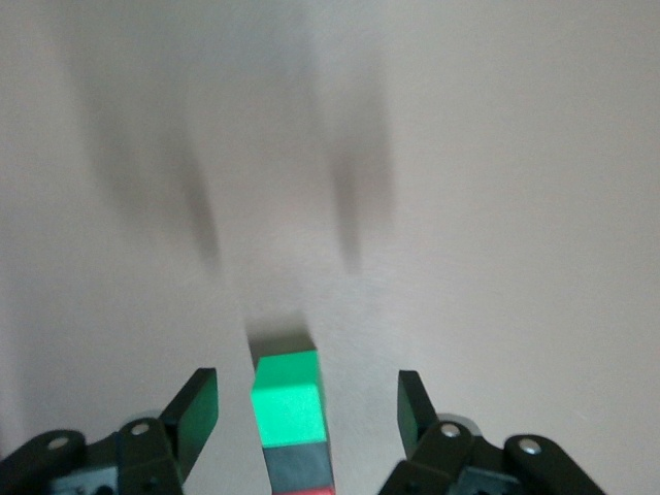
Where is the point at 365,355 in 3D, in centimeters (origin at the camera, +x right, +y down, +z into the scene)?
(1.8, 5.8, 22.4)

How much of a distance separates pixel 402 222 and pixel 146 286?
0.453ft

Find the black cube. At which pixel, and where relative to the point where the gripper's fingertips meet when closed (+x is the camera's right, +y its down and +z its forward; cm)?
(300, 468), offset (-0.5, 4.0, 2.3)

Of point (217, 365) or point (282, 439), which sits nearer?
point (282, 439)

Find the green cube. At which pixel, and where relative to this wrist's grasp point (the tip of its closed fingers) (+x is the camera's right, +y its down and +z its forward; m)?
[289,406], offset (-0.009, 0.007, 0.015)

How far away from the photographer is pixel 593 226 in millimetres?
208

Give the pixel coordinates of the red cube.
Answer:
(308, 494)

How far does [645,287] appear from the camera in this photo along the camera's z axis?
8.51 inches

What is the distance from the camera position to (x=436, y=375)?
0.751ft

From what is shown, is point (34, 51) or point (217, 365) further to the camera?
point (217, 365)

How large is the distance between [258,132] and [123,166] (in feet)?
0.223

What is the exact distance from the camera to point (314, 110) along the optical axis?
0.189m

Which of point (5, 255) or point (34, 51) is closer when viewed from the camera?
point (34, 51)

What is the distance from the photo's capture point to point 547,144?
196mm

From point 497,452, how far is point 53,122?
225mm

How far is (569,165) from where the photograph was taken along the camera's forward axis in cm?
19.9

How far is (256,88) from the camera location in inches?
7.30

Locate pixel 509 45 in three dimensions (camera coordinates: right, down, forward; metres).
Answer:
(0.082, -0.095, 0.183)

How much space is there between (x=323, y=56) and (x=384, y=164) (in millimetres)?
57

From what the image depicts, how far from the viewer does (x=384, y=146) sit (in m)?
0.195
